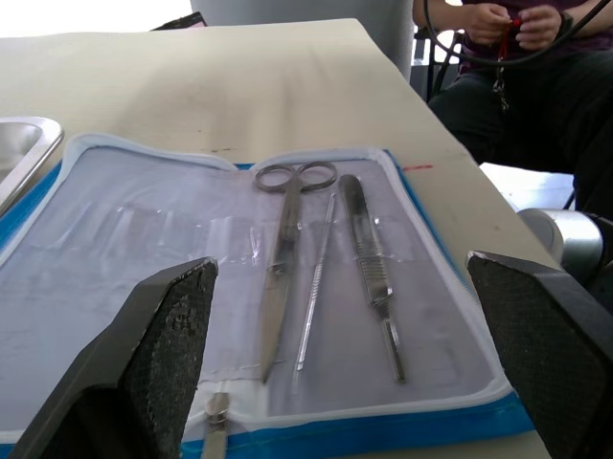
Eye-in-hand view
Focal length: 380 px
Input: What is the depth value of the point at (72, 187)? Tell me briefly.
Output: Looking through the camera, the point at (72, 187) is about 188 millimetres away.
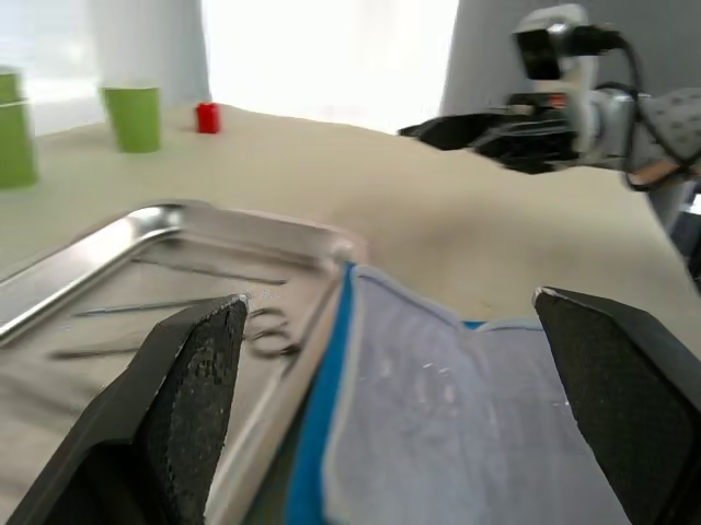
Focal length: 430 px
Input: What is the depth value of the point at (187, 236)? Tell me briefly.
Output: Looking through the camera, the point at (187, 236) is about 361 millimetres away.
